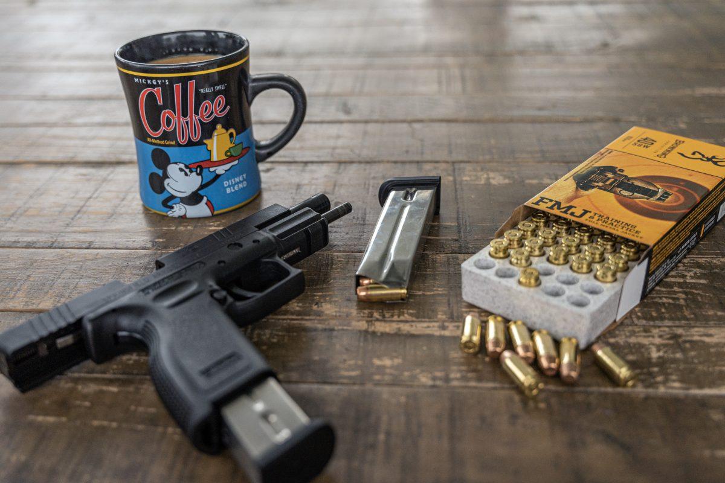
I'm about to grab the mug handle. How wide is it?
~0.038 m

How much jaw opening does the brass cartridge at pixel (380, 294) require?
~0.009 m

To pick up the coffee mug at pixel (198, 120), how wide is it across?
~0.110 m

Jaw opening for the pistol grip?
~0.053 m

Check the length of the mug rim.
~0.081 m

